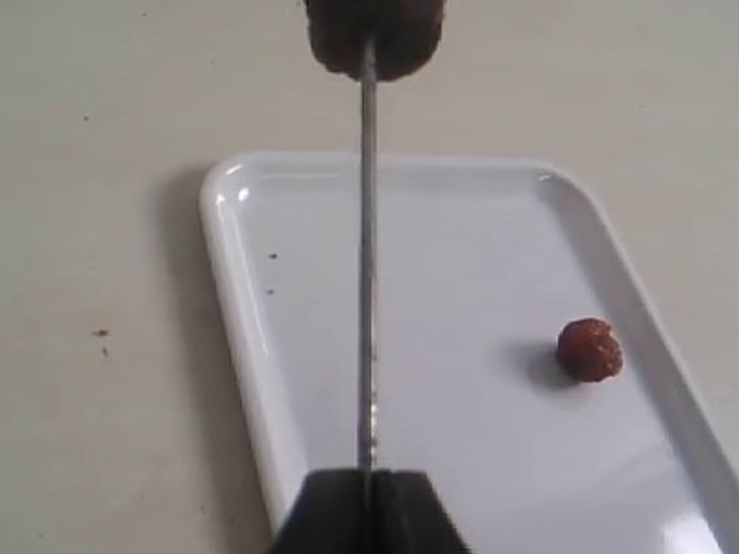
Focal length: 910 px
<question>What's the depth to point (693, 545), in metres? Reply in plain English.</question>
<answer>Point (693, 545) has a depth from the camera of 0.337 metres.</answer>
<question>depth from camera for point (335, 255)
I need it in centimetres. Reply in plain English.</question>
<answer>Measured from the camera, point (335, 255) is 36.2 centimetres away.</answer>
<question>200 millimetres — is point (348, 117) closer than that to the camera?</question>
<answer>No.</answer>
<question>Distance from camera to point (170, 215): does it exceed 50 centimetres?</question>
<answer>No.</answer>
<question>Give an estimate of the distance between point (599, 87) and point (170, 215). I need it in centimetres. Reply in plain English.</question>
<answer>The actual distance between point (599, 87) and point (170, 215) is close to 26.6 centimetres.</answer>
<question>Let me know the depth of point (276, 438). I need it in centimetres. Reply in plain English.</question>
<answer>Relative to the camera, point (276, 438) sits at a depth of 29.9 centimetres.</answer>
